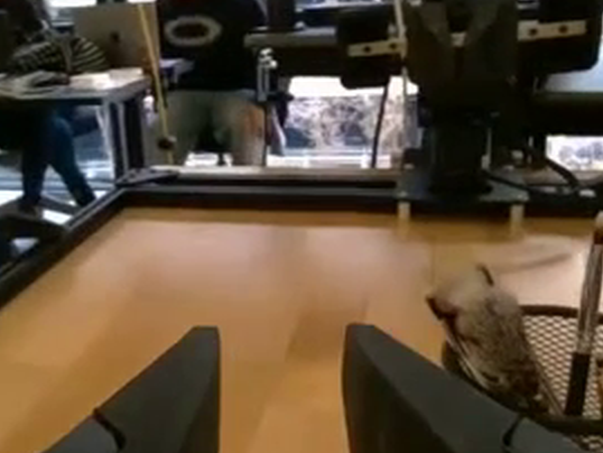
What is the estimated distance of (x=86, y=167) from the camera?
3.038m

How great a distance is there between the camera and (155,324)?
0.549 metres

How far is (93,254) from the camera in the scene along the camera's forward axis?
69.0 centimetres

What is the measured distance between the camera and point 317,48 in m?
1.071

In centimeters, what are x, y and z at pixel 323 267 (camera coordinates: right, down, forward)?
(1.7, 3.6, 64.2)

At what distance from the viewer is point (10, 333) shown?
21.13 inches

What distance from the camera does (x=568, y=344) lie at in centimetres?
32.2

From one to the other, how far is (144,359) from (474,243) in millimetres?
336

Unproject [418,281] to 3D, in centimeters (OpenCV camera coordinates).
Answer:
(9.3, 4.5, 60.9)

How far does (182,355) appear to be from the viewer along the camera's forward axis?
0.092m

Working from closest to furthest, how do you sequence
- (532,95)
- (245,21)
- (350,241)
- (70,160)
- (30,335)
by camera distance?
1. (30,335)
2. (350,241)
3. (532,95)
4. (245,21)
5. (70,160)

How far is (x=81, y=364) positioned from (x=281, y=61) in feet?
2.338

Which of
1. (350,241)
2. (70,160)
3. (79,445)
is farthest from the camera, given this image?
(70,160)

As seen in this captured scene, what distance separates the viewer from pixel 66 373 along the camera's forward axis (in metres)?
0.480

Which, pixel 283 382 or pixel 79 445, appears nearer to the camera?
pixel 79 445

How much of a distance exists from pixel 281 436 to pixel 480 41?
315 millimetres

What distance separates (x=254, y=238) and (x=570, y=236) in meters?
0.291

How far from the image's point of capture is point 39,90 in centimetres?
204.5

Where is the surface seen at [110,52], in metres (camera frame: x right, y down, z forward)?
(-0.638, -0.579, 2.368)

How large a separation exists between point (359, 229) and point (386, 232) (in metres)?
0.027

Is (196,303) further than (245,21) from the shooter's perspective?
No

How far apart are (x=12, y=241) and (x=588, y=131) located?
0.702 meters

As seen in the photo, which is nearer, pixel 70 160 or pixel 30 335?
pixel 30 335
